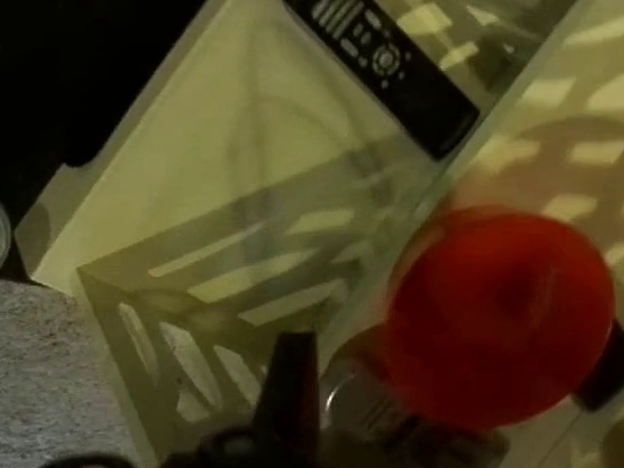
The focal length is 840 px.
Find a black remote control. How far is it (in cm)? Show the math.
Location: (341, 14)
Opposite edges: (353, 73), (398, 29)
Size in the image = √((398 - 353)² + (73 - 29)²) = 63 px
Actual size ≈ 5.2 cm
Depth = focal length · actual size / size in the image = 840 · 5.2 / 63 = 69.3 cm
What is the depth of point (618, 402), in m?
0.563
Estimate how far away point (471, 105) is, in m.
0.765
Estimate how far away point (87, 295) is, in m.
0.654
